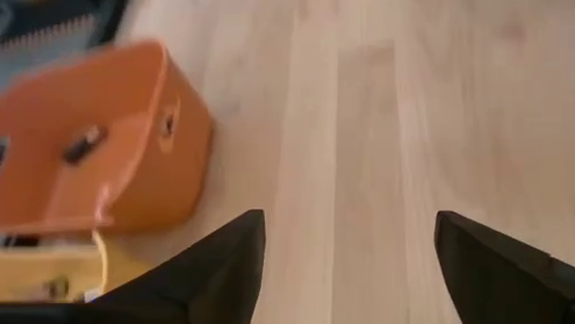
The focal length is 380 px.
(1) Can you tell how far the orange bin seen at x=88, y=148 is from the camera? [meters]
Solution: 0.400
(2) Point x=130, y=173 — depth? [meters]
Solution: 0.249
(3) In three-dimensional space, how far apart are the orange bin seen at x=88, y=148 and point x=113, y=132? [meters]
Solution: 0.029
(4) What's the camera's distance to point x=278, y=271? [meters]
Solution: 0.256
(5) what is distance of point x=207, y=139 to the camera
[meters]
Solution: 0.328
(6) Straight-line distance, point x=30, y=192 to point x=121, y=136? [meters]
Solution: 0.095
(7) Point x=193, y=121 and point x=121, y=136: how much farther off is the second one? [meters]
Solution: 0.081
